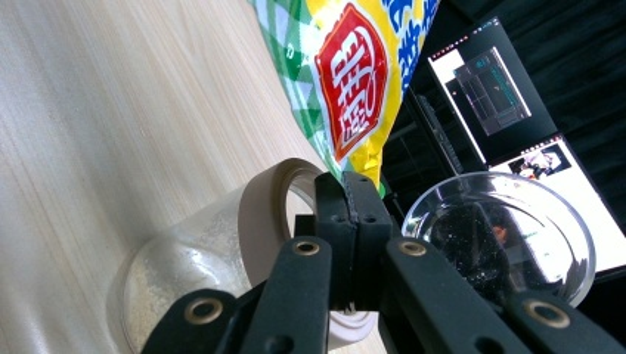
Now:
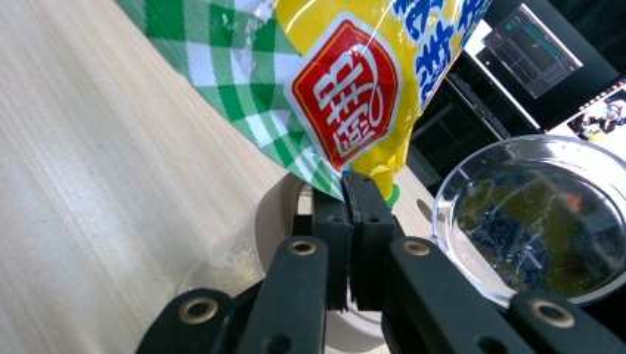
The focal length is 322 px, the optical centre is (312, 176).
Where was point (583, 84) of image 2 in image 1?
[528, 132]
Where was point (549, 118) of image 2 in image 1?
[495, 156]
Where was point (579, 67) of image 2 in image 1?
[528, 116]
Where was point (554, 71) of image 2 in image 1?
[507, 115]
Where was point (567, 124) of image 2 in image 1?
[508, 164]
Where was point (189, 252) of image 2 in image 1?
[149, 224]
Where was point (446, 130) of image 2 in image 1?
[405, 147]
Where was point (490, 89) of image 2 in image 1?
[452, 118]
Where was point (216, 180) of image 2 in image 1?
[187, 152]
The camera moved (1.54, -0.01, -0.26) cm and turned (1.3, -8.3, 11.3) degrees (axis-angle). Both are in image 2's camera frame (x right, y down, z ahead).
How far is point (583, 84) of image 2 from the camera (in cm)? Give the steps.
Match in image 1: (528, 132)
Lens distortion: small
Without the rotation = (528, 132) rotated by (-1.3, 8.3, -11.3) degrees = (588, 84)
Disparity in x = 588 - 583 = 5 px, too small to triangulate
Depth: about 147.1 cm
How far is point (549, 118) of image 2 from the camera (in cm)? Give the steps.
Match in image 1: (495, 156)
Lens distortion: small
Without the rotation = (495, 156) rotated by (-1.3, 8.3, -11.3) degrees = (554, 118)
Disparity in x = 554 - 549 = 5 px, too small to triangulate
Depth: about 154.5 cm
